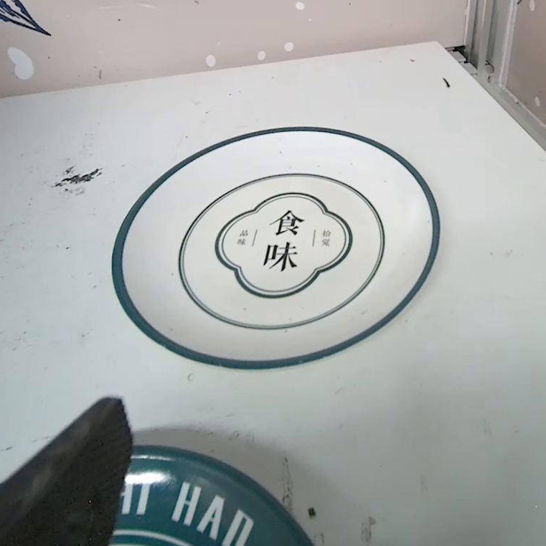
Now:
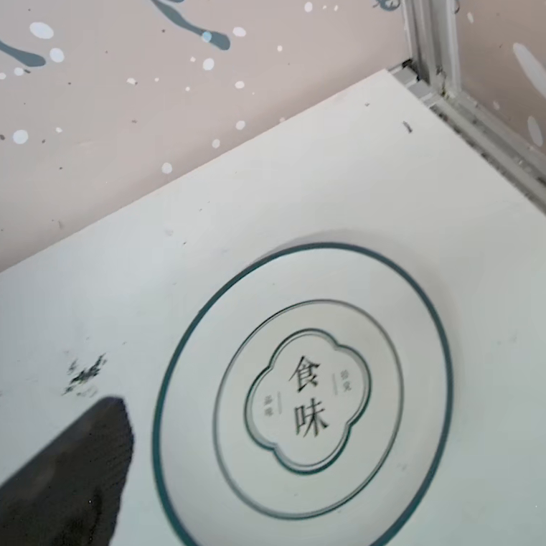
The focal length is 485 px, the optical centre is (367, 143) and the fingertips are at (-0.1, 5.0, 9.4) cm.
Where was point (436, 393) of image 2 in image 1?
[413, 265]
